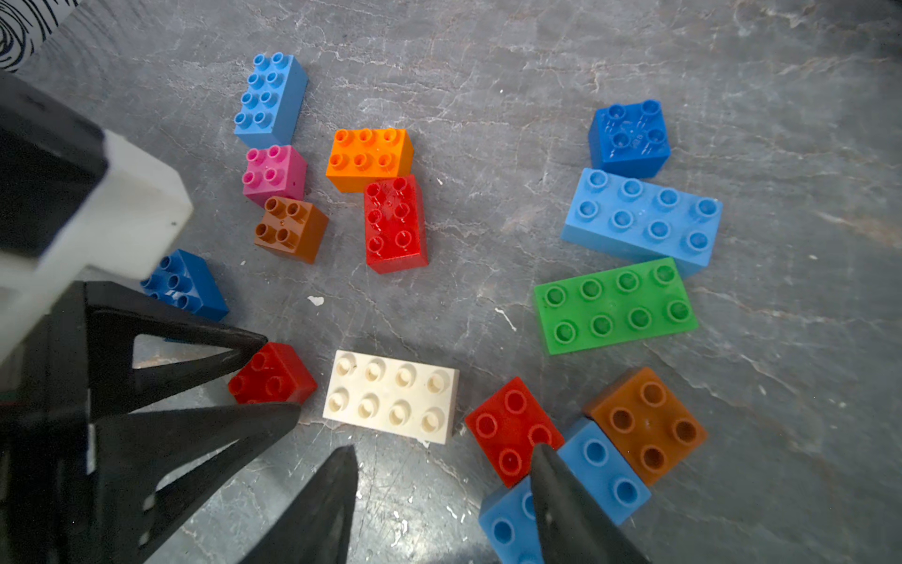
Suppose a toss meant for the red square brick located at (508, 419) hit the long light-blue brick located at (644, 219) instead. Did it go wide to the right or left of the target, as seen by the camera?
Right.
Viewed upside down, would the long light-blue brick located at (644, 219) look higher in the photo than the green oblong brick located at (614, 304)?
No.
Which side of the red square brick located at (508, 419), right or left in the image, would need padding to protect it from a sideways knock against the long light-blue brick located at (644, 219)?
Right.
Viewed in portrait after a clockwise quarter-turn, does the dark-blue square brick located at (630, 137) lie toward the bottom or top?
Bottom.
